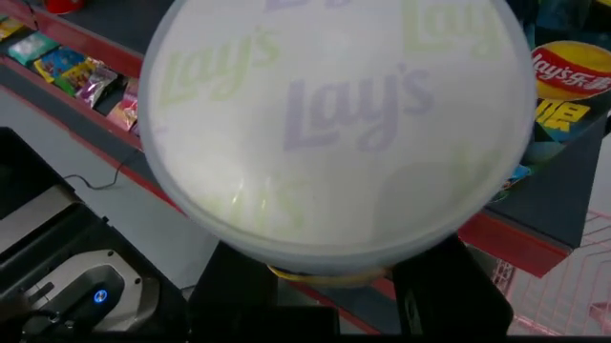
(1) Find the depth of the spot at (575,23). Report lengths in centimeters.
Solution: The camera is 15.8cm from the spot at (575,23).
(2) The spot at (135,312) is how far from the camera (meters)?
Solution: The depth is 0.381m.
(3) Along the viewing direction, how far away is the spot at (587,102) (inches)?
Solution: Roughly 7.2in from the viewpoint.
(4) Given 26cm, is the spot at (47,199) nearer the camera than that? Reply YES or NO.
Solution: NO
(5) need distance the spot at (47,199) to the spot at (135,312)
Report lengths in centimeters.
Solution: roughly 22.6cm
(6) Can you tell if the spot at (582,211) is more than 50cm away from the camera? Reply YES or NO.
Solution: NO
